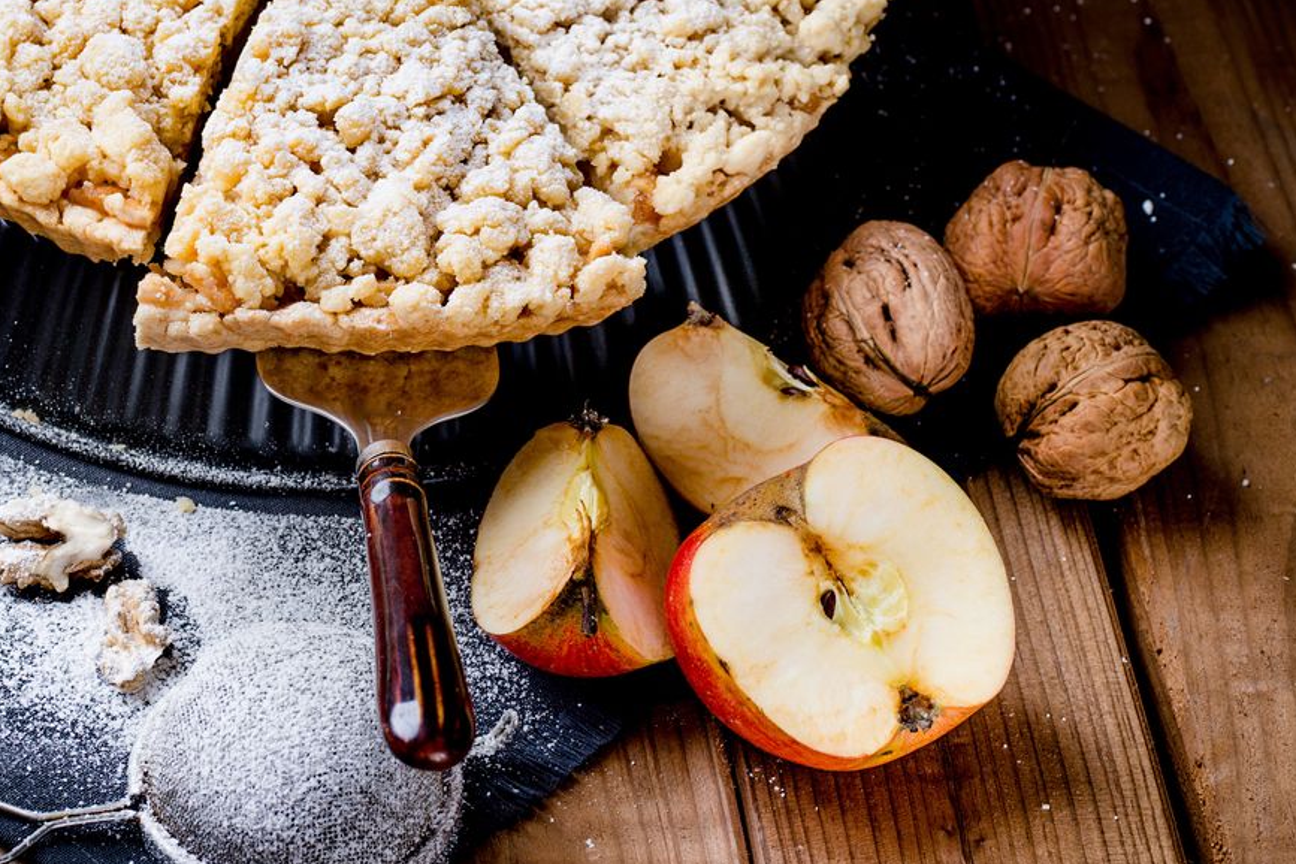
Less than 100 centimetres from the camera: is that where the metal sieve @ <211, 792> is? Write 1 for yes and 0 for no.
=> 1
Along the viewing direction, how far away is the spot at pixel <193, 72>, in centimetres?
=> 55.7 centimetres
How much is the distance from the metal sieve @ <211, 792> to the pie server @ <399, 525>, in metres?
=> 0.077 metres
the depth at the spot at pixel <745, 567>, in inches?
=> 20.9 inches
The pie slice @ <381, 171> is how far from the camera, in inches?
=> 21.5 inches
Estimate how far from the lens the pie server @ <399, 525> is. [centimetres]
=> 52.3 centimetres
